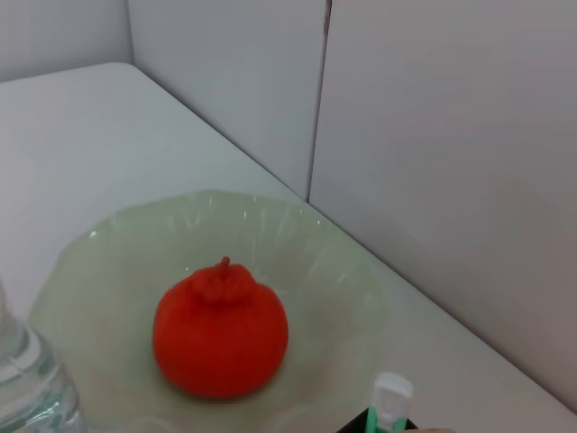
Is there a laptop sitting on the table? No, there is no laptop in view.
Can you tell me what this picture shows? A red, rounded, fruit-like object sits on a pale green plate on a white surface beside a light grey panelled wall, with something clear and ridged at the left edge and small green and white parts at the bottom.
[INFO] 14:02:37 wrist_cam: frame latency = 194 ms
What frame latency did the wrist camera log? The logged frame latency was 194 ms.
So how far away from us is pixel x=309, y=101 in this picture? 47.2 cm.
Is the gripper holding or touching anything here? It's hard to tell, as only a few green, white and dark parts show at the bottom edge and no clear grasp is visible.
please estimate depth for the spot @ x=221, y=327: 32.8 cm.
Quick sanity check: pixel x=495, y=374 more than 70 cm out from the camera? No.
